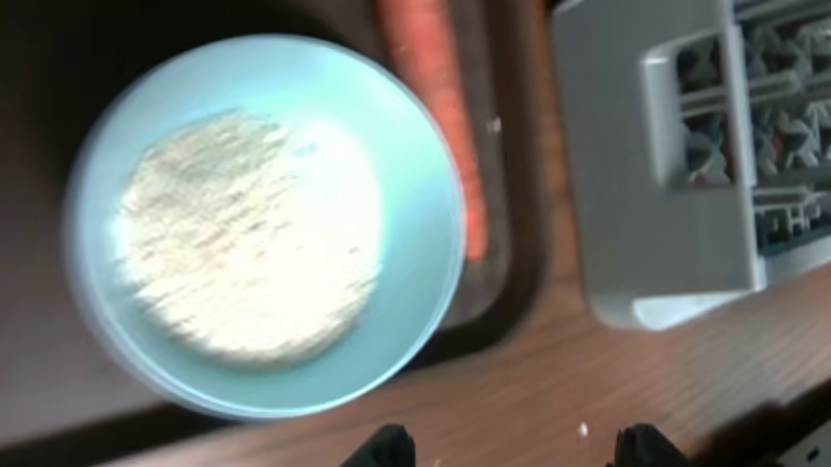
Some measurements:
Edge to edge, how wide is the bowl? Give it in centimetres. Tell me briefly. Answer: Something like 12 centimetres.
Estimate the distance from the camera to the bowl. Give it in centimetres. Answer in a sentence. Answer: Its depth is about 21 centimetres.
